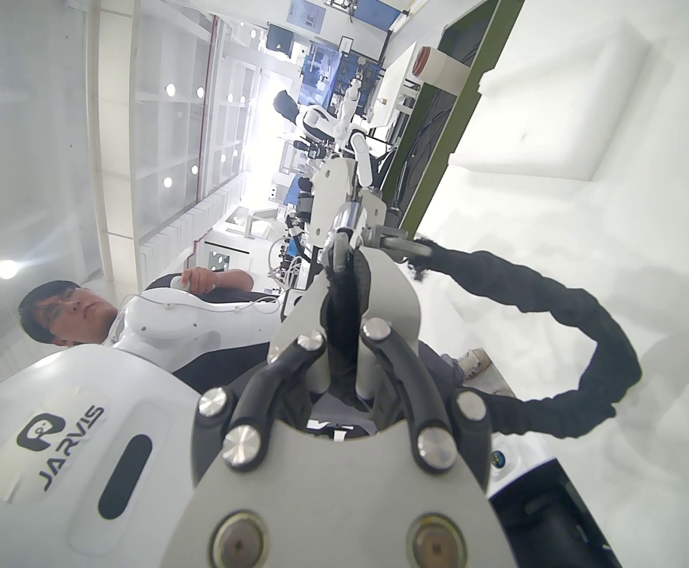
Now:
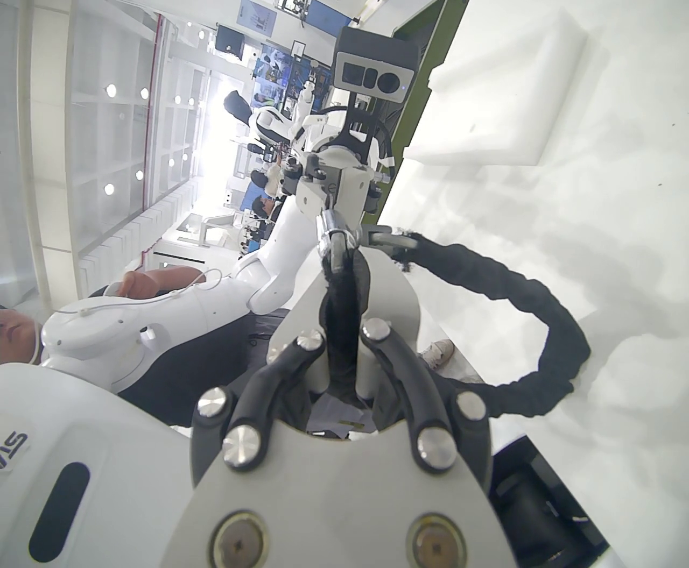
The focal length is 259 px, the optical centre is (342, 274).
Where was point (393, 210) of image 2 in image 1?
[435, 218]
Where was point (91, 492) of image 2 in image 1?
[152, 461]
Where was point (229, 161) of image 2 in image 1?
[275, 157]
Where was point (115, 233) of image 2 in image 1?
[171, 223]
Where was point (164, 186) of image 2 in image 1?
[216, 180]
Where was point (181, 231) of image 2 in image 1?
[229, 222]
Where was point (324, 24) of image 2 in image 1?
[373, 18]
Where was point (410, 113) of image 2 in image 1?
[457, 117]
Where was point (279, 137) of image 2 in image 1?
[324, 135]
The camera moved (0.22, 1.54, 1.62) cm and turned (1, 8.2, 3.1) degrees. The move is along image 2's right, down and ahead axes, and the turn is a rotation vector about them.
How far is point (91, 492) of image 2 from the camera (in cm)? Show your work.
In image 1: (152, 461)
Lens distortion: too large to triangulate
Estimated depth: about 18.3 cm
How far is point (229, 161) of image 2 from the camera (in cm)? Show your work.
In image 1: (275, 157)
Lens distortion: small
Corrected for the turn = (275, 157) rotated by (-1, -8.2, -3.1) degrees = (228, 162)
Parallax in x = 228 - 229 = -1 px, too small to triangulate
Estimated depth: about 610.0 cm
